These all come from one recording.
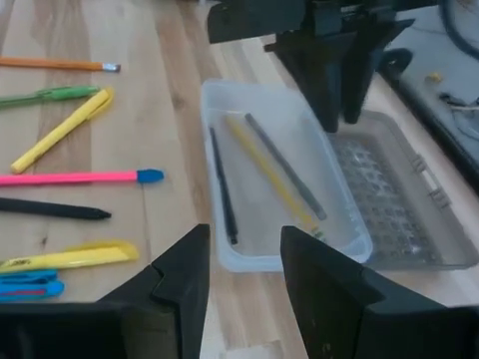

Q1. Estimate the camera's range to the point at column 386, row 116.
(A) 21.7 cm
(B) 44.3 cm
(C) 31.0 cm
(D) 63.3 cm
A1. (B)

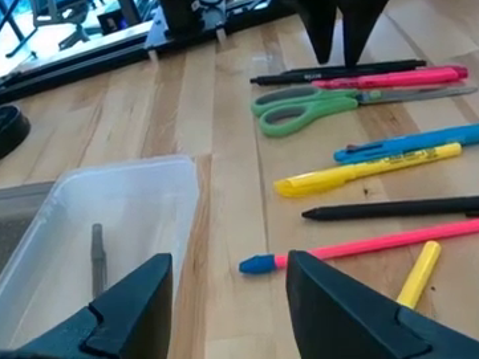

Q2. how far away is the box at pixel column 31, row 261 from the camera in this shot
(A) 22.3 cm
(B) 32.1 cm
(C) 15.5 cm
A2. (B)

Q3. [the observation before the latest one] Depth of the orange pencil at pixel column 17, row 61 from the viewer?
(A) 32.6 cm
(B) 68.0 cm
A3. (A)

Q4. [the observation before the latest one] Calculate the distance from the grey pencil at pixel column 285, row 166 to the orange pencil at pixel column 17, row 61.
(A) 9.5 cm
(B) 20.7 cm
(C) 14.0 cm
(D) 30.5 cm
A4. (D)

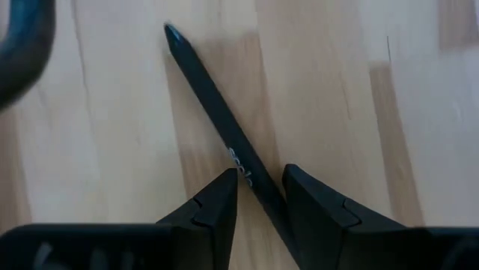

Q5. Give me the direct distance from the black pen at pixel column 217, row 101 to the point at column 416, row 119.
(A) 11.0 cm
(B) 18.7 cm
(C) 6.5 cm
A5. (C)

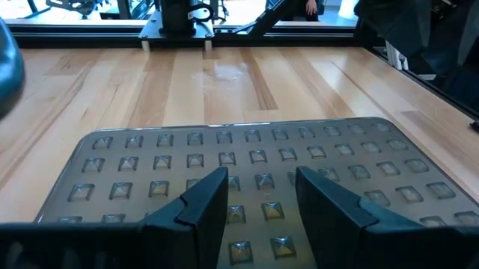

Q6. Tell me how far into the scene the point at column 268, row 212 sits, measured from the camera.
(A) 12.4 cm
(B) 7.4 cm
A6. (A)

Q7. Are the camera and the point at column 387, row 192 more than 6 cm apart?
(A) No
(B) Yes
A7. (B)

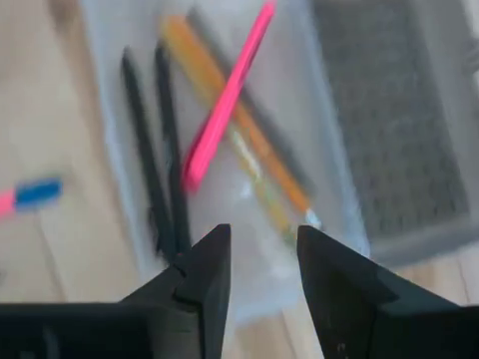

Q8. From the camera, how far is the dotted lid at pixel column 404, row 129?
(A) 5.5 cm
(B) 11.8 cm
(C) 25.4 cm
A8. (C)

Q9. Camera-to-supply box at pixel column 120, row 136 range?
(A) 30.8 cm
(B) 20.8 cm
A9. (B)

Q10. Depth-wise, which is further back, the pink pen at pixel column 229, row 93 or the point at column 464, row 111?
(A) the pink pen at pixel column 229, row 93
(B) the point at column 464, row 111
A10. (B)

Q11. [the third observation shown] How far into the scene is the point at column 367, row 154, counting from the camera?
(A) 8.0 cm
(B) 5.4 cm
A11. (A)

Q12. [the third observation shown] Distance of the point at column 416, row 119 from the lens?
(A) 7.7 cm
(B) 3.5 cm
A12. (A)

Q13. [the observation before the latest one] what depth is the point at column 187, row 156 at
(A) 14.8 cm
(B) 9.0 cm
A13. (A)

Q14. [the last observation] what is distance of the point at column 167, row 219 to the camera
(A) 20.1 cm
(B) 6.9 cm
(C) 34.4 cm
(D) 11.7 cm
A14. (A)

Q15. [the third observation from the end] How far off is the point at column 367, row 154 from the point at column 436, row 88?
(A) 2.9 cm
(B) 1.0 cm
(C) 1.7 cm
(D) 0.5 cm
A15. (A)

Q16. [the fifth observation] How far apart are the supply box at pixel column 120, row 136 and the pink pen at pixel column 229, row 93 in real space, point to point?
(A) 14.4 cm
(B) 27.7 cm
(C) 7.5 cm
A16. (C)

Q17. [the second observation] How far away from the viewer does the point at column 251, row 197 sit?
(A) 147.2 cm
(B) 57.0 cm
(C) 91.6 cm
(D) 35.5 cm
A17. (D)

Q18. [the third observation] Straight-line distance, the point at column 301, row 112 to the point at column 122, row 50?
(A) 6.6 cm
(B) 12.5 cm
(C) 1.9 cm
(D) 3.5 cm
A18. (A)

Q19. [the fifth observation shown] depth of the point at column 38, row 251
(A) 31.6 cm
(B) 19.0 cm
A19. (B)

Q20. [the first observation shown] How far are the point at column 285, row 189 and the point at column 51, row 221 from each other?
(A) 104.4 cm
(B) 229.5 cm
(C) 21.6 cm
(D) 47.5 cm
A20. (C)

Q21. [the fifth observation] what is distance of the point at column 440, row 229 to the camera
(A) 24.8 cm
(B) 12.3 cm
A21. (A)

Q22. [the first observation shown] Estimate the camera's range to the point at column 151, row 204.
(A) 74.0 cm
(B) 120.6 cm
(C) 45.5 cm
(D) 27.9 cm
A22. (D)

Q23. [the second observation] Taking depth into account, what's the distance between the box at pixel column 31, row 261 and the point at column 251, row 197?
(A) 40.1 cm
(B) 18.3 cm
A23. (B)

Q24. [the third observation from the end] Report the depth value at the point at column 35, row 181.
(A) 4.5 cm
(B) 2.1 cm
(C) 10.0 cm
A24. (C)

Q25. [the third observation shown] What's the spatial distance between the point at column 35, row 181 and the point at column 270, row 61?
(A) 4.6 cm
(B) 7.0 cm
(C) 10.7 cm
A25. (C)

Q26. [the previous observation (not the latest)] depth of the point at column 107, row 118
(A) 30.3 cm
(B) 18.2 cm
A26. (B)

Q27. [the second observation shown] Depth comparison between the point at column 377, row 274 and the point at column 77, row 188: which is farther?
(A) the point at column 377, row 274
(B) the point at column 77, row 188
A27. (B)

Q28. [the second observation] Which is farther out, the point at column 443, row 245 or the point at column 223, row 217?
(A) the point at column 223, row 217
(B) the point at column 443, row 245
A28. (A)

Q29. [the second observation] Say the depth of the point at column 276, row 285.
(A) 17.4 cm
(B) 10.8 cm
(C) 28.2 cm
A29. (C)

